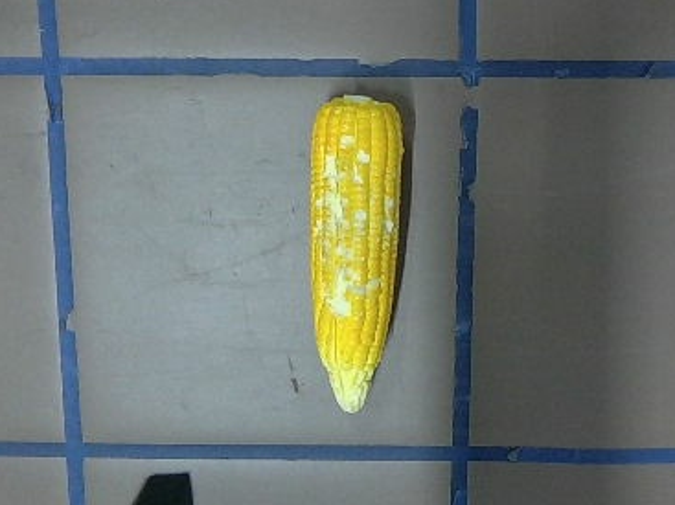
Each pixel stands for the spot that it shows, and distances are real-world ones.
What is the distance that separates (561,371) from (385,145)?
0.186m

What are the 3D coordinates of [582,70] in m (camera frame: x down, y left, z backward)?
(-0.103, -0.138, -0.471)

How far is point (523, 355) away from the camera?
51.7 cm

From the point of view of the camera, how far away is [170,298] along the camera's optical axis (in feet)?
1.706

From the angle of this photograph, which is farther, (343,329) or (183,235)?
(183,235)

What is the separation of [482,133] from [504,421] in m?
0.179

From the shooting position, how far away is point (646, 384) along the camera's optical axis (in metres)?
0.518

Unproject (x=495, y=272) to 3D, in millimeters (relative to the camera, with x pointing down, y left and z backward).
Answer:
(12, -94, -505)

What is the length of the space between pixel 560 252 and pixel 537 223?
22 mm

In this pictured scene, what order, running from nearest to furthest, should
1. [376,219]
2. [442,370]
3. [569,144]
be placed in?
[376,219] → [569,144] → [442,370]

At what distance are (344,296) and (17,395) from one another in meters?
0.224

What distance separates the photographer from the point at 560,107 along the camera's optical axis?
47.7 centimetres

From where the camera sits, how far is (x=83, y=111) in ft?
1.616

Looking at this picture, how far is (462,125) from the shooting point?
0.483 m

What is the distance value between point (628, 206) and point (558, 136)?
5.9 cm

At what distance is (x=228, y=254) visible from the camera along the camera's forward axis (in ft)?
1.676

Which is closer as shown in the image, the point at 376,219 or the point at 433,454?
the point at 376,219

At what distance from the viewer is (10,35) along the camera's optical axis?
1.585 feet

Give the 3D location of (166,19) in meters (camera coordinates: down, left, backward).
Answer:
(-0.131, 0.096, -0.476)

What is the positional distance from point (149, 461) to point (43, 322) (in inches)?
4.29

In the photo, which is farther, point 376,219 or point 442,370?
point 442,370

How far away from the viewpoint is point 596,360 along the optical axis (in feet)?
1.692

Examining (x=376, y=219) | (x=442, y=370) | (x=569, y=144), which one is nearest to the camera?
(x=376, y=219)
